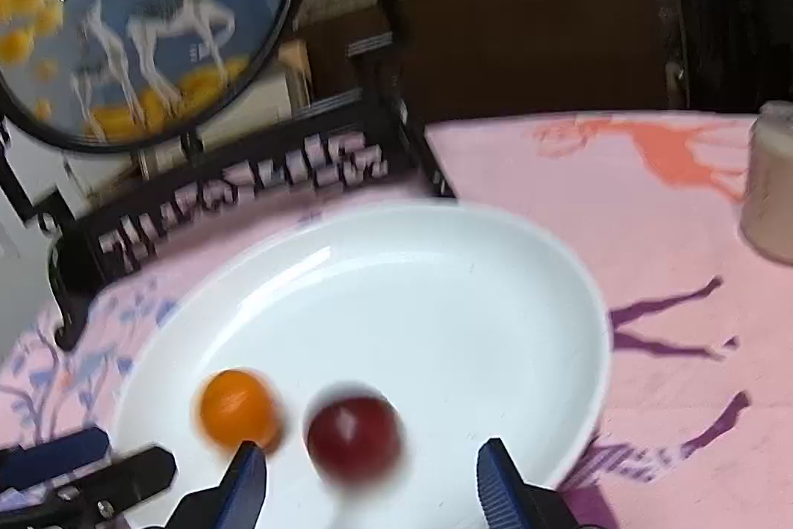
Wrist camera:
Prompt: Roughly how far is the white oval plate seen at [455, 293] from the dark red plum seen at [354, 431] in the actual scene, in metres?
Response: 0.121

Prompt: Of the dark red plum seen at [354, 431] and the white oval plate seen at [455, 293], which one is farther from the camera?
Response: white oval plate

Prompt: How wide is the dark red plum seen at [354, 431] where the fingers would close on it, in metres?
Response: 0.039

